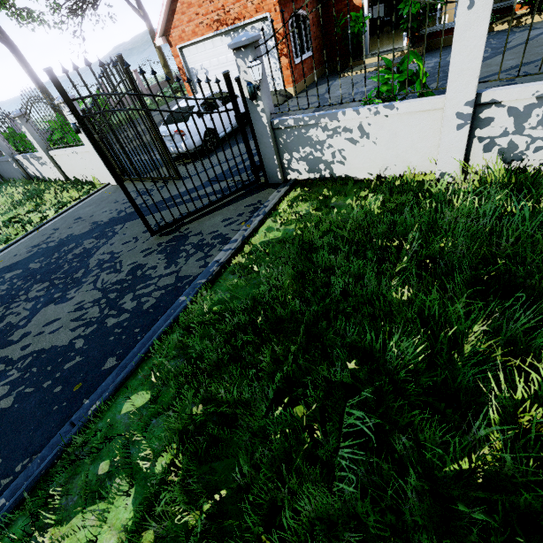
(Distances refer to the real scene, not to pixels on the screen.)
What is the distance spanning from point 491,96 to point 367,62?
37.3 feet

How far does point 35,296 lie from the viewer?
531 cm

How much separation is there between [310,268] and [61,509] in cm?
353

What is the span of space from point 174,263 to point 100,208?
4.76 metres

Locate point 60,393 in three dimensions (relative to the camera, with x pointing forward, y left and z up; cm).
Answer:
(348, 260, -150)

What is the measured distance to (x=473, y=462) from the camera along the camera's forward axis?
1880 millimetres

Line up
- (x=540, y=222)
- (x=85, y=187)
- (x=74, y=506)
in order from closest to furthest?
(x=74, y=506) < (x=540, y=222) < (x=85, y=187)

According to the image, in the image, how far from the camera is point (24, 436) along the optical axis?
316 cm

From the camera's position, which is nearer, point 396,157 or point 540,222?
point 540,222

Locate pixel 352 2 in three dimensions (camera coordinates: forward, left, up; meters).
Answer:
(12.27, -3.52, 11.70)

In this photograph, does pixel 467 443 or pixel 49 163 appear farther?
pixel 49 163

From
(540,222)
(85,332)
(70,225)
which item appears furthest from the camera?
(70,225)

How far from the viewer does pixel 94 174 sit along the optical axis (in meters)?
9.84

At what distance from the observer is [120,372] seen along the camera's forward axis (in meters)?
3.50

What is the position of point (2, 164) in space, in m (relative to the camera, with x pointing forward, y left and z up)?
(13.12, 12.58, 4.98)

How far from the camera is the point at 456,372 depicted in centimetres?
244

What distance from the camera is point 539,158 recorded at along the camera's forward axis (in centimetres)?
403

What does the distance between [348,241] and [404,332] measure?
1563 mm

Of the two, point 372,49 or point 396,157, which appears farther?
point 372,49

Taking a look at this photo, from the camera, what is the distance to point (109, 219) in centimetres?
722

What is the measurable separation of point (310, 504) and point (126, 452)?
5.79 feet

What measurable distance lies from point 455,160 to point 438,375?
356cm

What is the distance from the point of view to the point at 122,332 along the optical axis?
399 cm
